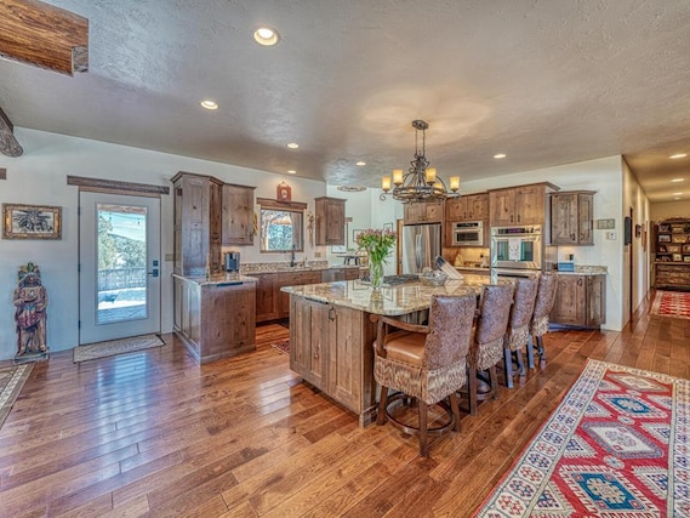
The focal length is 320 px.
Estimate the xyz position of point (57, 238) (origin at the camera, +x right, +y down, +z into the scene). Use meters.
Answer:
(-3.66, -0.26, 3.93)

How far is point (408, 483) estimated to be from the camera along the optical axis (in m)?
1.84

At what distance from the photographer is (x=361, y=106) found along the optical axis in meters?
3.12

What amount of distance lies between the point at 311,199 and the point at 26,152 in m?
4.20

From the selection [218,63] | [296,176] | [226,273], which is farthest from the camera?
[296,176]

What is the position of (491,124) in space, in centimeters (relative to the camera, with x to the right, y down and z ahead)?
(166, -153, 365)

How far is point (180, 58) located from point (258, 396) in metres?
2.80

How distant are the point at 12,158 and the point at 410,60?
4.63 meters

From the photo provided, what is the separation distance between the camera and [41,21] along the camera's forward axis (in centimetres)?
115

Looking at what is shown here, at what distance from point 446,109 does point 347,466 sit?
3.23 meters

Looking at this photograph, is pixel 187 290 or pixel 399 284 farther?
pixel 187 290

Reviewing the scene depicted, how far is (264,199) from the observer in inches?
229

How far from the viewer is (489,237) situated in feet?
19.7

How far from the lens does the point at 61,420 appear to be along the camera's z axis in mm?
2385

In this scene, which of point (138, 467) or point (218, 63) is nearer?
point (138, 467)

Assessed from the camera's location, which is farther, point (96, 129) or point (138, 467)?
point (96, 129)

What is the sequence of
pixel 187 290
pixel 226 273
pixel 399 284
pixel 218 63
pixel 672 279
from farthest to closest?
pixel 672 279, pixel 226 273, pixel 187 290, pixel 399 284, pixel 218 63

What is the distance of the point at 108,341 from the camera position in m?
4.27

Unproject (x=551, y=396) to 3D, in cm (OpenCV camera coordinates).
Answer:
(185, 123, 292)

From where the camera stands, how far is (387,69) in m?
2.49

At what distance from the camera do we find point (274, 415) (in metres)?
2.53

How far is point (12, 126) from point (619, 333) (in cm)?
863

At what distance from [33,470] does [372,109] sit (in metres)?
3.77
